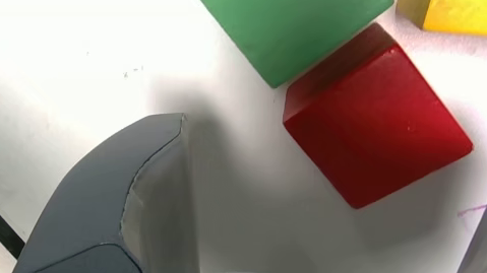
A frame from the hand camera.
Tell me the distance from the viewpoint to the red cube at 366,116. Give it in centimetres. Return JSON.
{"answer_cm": 11.9}
